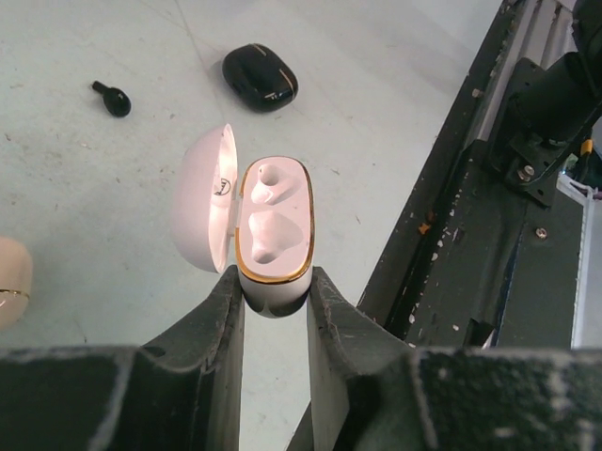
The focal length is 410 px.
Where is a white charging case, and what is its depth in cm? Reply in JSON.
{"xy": [268, 216], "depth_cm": 12.1}
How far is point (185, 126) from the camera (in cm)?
26.6
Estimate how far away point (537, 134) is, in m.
0.367
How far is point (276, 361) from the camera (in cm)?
21.7
